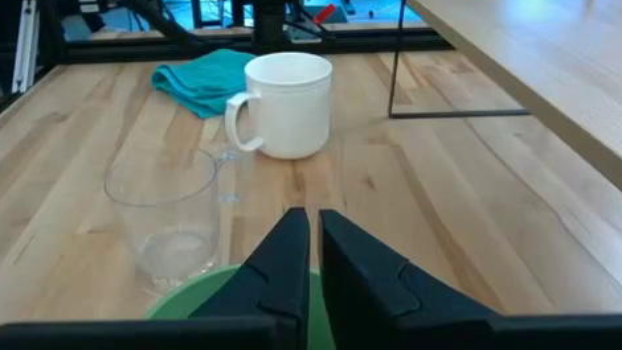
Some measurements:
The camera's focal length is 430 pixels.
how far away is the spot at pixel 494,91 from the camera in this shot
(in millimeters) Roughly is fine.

594 mm

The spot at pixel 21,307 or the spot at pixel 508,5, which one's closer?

the spot at pixel 21,307

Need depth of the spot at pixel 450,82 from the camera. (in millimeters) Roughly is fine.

621 mm

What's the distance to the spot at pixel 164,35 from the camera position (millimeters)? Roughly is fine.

687 mm

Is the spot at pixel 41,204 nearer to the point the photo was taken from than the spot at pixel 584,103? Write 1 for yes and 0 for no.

0

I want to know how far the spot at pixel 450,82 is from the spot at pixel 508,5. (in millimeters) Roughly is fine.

232 mm

